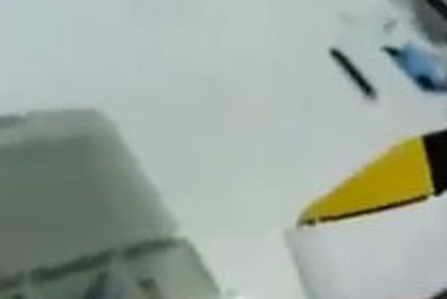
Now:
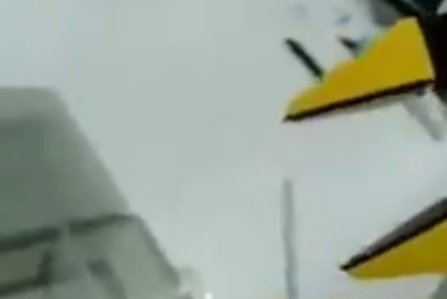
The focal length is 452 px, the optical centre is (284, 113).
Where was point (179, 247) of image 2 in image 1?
[225, 268]
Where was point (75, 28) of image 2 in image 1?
[122, 45]
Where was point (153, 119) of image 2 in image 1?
[200, 137]
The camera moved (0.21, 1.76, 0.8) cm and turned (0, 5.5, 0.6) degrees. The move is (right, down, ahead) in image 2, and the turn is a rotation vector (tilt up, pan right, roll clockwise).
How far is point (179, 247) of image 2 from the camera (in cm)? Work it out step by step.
In image 1: (225, 268)
Lens distortion: too large to triangulate
Estimated depth ≈ 31.4 cm
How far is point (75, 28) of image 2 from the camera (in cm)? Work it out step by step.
In image 1: (122, 45)
Lens distortion: too large to triangulate
Estimated depth ≈ 41.9 cm
